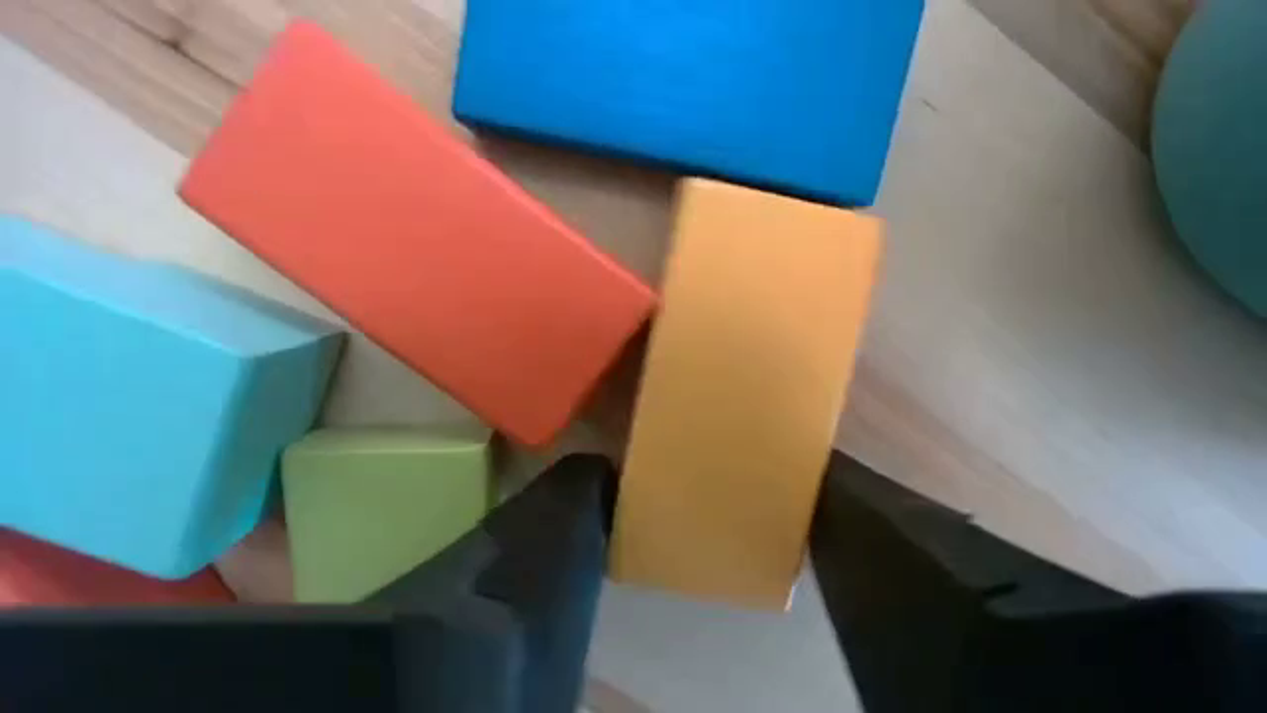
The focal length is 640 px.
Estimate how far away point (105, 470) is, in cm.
7.5
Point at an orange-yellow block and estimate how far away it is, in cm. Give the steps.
Pixel: (743, 377)
Edges: (702, 597), (784, 197)
Size in the image = sqrt((784 - 702)^2 + (597 - 197)^2) = 408 px
True size: about 5.6 cm
Depth = focal length * true size / size in the image = 640 * 5.6 / 408 = 8.8 cm
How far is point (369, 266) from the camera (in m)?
0.080
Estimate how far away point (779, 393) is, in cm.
8.7
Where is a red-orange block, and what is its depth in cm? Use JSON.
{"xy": [418, 260], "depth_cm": 8.1}
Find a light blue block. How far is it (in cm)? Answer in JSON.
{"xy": [139, 424], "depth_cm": 7.4}
